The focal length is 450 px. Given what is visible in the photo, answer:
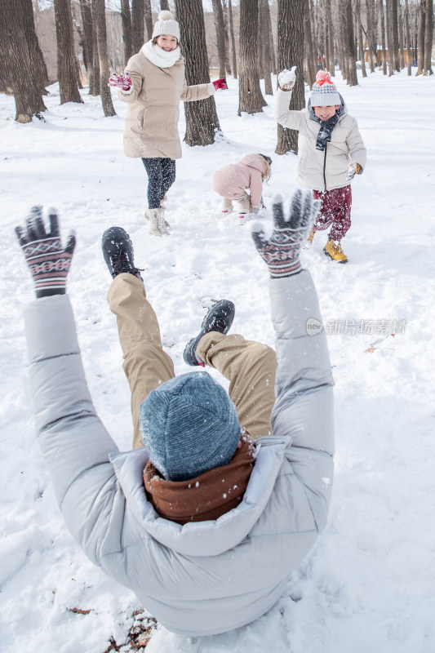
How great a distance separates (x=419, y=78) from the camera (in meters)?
21.2

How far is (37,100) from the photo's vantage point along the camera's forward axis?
398 inches

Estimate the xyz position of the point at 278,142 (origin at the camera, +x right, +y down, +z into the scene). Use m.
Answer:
(0.96, -2.90, 7.05)

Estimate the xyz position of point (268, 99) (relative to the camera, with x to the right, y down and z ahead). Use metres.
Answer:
(1.83, -8.21, 16.19)

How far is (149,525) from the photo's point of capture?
3.75 ft

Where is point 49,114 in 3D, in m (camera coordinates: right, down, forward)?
(-4.05, -5.10, 10.80)

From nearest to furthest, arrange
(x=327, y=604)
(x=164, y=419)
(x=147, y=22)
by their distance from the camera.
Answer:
(x=164, y=419), (x=327, y=604), (x=147, y=22)

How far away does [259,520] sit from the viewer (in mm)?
1217

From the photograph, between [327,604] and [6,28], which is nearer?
[327,604]

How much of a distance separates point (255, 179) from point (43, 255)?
3981mm

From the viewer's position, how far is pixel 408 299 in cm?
357

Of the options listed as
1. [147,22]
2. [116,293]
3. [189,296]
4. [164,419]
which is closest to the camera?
[164,419]

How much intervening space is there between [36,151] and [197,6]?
3.59 metres

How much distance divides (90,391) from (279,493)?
6.23 ft

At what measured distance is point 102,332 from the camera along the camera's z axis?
3.46 m

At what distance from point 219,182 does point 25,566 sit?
404 cm

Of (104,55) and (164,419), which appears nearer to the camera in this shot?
(164,419)

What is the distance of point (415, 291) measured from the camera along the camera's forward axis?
12.0 ft

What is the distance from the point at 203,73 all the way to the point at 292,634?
7.34 m

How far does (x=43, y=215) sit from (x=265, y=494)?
1.10 metres

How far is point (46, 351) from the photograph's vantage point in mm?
1361

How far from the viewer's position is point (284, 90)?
416 cm

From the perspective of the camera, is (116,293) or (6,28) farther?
(6,28)
